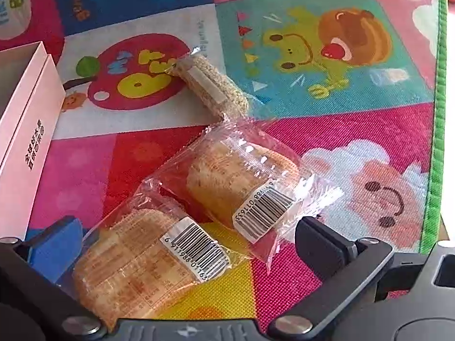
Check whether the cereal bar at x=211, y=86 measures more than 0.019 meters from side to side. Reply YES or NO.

YES

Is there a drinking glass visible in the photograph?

No, there is not.

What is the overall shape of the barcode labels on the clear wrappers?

Rectangular

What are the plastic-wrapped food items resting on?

A colourful patterned mat

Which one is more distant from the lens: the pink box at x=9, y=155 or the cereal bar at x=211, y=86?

cereal bar

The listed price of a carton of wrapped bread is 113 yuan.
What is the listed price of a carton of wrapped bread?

113 yuan

